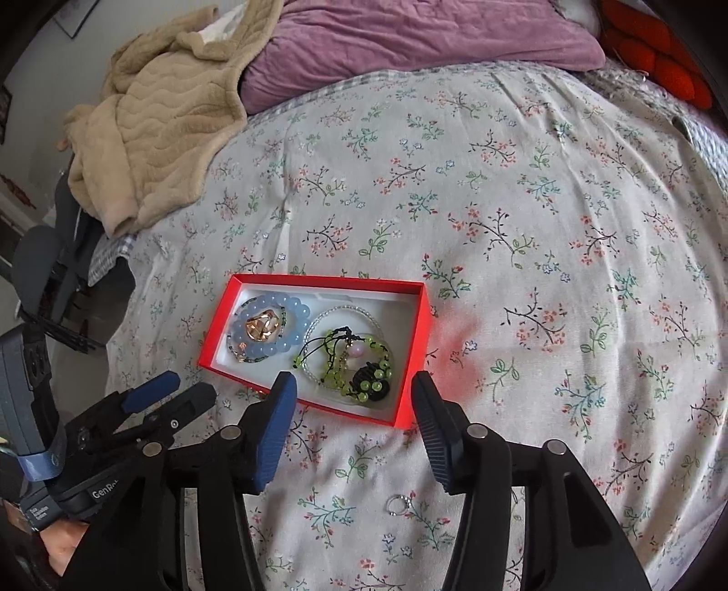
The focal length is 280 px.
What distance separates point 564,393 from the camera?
15.4cm

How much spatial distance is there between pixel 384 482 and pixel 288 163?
382mm

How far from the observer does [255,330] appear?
22.1 cm

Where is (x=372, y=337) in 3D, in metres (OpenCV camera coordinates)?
(0.012, 0.021, 0.196)

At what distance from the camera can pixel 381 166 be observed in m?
0.297

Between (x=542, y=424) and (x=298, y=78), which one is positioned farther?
(x=298, y=78)

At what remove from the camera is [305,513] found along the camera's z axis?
0.595ft

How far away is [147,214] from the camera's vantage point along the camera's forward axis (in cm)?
49.2

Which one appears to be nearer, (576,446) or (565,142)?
(576,446)

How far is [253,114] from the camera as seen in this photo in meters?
0.516

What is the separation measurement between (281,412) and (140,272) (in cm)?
70.2

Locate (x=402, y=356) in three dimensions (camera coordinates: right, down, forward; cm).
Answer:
(3.0, 3.2, 17.9)

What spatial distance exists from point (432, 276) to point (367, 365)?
4.25 inches

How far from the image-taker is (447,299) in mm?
221

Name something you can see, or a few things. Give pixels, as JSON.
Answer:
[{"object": "blue bead bracelet", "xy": [291, 343]}, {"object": "purple pillow", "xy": [409, 41]}, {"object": "dark chair", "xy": [41, 268]}, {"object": "beige blanket", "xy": [150, 113]}, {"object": "green bead bracelet", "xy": [364, 382]}, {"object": "red box", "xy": [412, 363]}]

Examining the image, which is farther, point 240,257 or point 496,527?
point 240,257

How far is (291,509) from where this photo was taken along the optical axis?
0.184 m

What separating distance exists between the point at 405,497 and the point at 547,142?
14.77 inches
